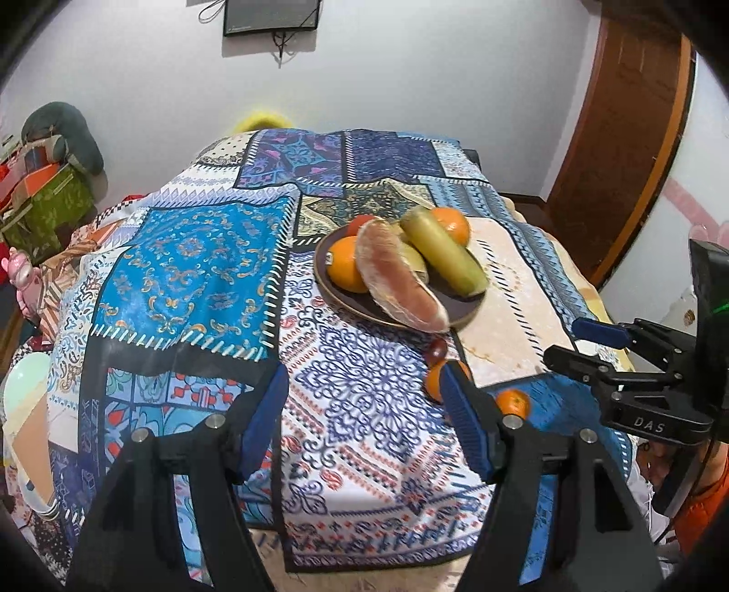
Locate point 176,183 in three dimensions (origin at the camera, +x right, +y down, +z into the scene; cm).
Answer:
(-32.6, -19.0, 37.6)

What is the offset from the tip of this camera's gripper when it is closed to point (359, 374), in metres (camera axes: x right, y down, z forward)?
(-0.005, 0.034, 0.100)

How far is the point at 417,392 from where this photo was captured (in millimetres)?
224

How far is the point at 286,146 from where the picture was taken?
0.505 metres

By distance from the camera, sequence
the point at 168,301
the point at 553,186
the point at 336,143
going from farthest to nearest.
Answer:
the point at 553,186 → the point at 336,143 → the point at 168,301

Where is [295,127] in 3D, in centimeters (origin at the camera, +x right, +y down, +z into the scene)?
(-33.4, -79.2, 114.0)

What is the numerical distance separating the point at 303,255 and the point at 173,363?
0.623 feet

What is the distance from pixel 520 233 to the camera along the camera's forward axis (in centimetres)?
40.9

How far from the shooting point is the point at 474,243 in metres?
0.379

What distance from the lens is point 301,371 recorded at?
0.217 m

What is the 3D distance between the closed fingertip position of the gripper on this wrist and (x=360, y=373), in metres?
0.106

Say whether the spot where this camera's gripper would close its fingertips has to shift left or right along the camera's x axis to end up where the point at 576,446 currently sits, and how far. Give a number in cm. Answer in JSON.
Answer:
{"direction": "right", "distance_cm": 6.0}

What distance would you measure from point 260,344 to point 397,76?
1401mm

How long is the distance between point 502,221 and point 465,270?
243 millimetres

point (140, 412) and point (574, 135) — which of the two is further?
point (574, 135)

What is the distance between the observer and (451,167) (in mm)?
555

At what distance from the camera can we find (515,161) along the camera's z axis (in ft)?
5.363

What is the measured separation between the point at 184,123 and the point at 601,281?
213.5 cm

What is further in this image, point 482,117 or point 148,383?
point 482,117

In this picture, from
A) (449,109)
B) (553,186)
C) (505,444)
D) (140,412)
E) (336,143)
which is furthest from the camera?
(553,186)

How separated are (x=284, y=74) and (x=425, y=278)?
1.229 m

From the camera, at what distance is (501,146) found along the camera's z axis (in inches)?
59.70

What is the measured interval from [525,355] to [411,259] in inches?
6.33

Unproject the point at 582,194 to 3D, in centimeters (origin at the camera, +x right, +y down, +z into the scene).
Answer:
(159.2, -73.0, 150.2)

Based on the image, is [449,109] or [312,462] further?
[449,109]

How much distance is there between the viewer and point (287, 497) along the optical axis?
14.3 cm

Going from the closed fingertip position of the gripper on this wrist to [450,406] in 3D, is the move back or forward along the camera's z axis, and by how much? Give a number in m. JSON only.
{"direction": "back", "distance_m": 0.039}
